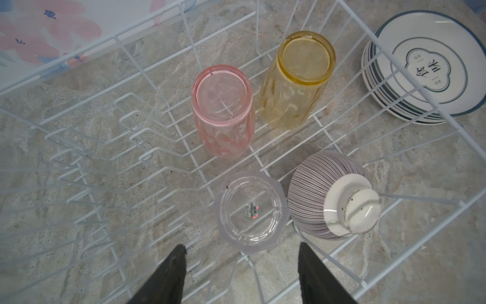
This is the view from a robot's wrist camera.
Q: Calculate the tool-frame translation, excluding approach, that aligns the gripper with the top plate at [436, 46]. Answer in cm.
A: right 33.4 centimeters; up 11.3 centimeters
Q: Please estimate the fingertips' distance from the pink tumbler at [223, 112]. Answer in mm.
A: 120 millimeters
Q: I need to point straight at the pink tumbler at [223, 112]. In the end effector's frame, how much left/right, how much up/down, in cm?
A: left 1.3 centimeters; up 4.8 centimeters
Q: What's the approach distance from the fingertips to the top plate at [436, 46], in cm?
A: 26.6 centimeters
